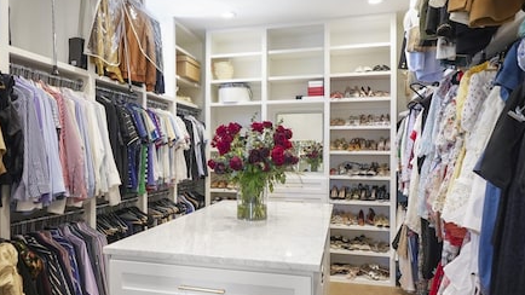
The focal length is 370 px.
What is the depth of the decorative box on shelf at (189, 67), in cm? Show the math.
Edges: (177, 52), (199, 82)
Physical span ≈ 40.6 cm
Span in pixels = √((199 − 177)² + (82 − 52)²) = 37 px
Distance = focal length × physical span ÷ span in pixels = 370 × 40.6 ÷ 37 = 406.0 cm
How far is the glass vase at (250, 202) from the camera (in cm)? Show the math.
Edges: (250, 188), (250, 221)
Physical span ≈ 16.9 cm
Span in pixels = 221 − 188 = 33 px
Distance = focal length × physical span ÷ span in pixels = 370 × 16.9 ÷ 33 = 189.5 cm
